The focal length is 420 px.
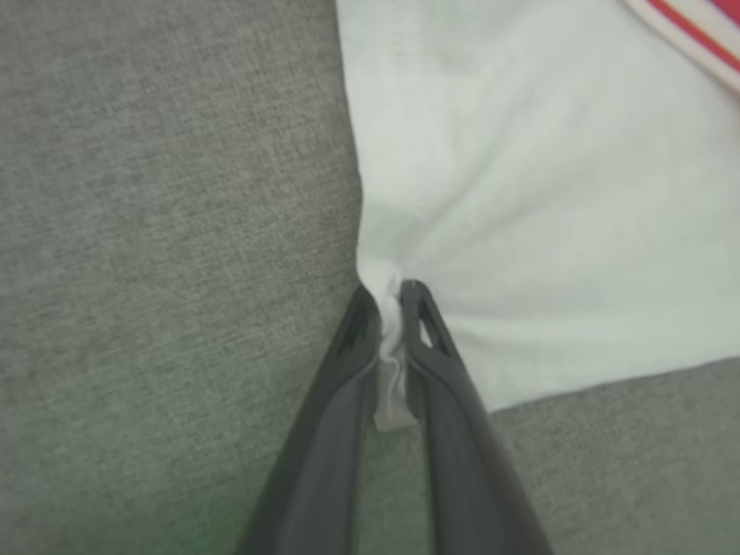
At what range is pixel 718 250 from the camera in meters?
0.108

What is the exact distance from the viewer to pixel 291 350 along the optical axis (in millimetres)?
92

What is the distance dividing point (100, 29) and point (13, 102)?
24 millimetres

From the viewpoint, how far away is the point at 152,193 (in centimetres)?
8.9

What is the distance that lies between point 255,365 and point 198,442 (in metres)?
0.021

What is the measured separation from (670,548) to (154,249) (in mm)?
147

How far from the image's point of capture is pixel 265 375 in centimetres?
9.1

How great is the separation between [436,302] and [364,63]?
57mm

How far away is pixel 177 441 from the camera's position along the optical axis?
0.296ft

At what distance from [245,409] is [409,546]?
50 mm

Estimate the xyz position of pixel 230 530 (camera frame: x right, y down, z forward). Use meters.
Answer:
(-0.031, 0.056, 0.093)

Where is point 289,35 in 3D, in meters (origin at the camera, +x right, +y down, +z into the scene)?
(-0.018, -0.054, 0.091)

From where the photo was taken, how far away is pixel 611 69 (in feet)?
0.335

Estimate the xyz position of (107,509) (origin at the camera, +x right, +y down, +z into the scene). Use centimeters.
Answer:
(-5.6, 5.0, 9.0)

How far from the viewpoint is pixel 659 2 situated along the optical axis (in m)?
0.102

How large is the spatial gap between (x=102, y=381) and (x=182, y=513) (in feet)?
0.110

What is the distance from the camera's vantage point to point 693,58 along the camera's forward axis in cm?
10.4

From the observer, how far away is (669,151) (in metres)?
0.105
